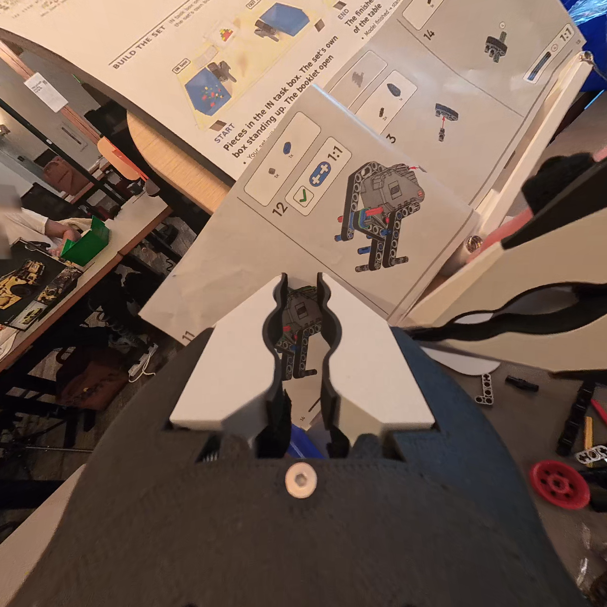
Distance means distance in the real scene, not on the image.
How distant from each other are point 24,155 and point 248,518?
281.85 inches

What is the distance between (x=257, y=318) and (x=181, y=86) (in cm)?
15.8

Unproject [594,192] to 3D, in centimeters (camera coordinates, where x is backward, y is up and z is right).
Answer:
(-8.3, 3.6, 9.5)

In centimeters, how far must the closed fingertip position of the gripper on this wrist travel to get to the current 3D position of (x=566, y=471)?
25.4

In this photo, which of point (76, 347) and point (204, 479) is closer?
point (204, 479)

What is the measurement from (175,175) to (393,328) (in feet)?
0.483

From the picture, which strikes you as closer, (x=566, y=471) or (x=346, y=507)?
(x=346, y=507)

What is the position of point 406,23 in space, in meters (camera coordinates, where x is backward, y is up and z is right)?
(-0.182, 0.200, 0.073)

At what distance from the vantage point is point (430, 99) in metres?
0.174

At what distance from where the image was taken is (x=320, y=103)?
0.468ft

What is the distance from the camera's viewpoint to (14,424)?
2074mm

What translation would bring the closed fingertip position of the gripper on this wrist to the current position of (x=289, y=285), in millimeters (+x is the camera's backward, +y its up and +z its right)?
(-2, -4, -8)

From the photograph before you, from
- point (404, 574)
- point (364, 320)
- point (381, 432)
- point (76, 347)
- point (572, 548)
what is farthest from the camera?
point (76, 347)

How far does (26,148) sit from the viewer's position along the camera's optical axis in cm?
448.1

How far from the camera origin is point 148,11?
0.550ft

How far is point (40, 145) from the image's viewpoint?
4377 mm

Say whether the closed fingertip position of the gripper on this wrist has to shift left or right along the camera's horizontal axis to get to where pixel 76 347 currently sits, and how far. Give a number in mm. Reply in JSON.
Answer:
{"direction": "left", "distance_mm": 1645}

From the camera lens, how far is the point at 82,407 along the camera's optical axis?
1675 mm

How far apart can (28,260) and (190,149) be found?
1.578 meters

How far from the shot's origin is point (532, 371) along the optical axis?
0.821ft

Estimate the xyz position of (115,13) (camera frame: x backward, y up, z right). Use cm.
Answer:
(-16.9, 19.2, -12.5)

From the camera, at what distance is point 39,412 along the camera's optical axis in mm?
1699

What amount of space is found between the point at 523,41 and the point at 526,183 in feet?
0.598

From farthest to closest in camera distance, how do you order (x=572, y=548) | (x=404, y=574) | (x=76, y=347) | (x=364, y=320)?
1. (x=76, y=347)
2. (x=572, y=548)
3. (x=364, y=320)
4. (x=404, y=574)

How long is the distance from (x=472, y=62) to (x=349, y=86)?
99 mm

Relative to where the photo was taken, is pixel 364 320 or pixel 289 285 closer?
pixel 364 320

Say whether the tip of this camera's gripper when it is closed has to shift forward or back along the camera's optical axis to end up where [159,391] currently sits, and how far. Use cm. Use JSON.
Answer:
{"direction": "back", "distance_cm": 8.1}
